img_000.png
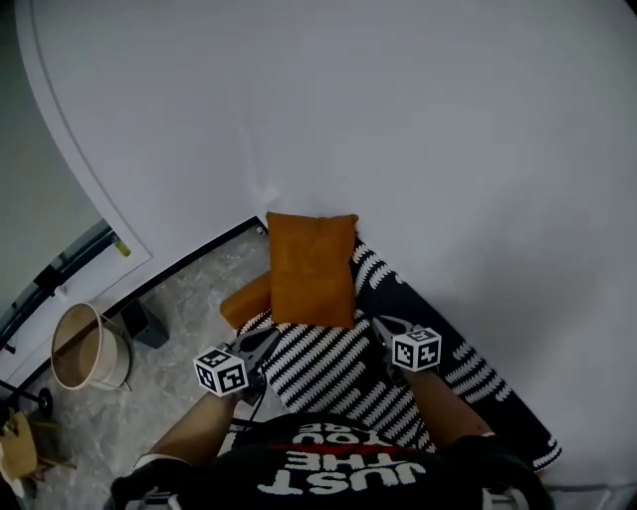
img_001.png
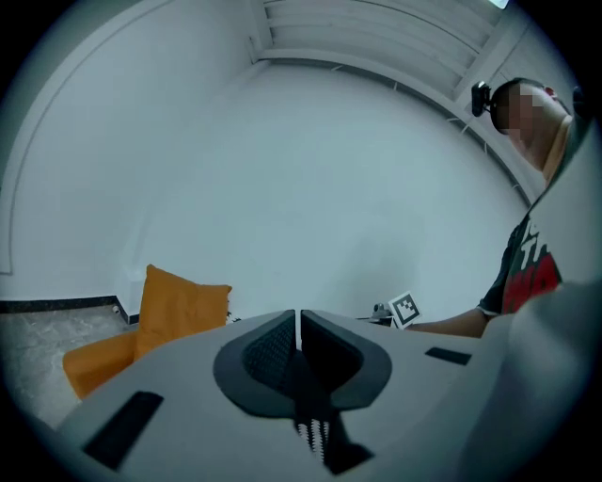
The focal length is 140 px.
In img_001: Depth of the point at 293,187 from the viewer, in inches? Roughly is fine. 26 inches.
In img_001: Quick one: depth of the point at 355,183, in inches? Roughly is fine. 25 inches.
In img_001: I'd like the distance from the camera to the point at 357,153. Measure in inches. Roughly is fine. 26 inches.
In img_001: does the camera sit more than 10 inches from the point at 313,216 Yes.
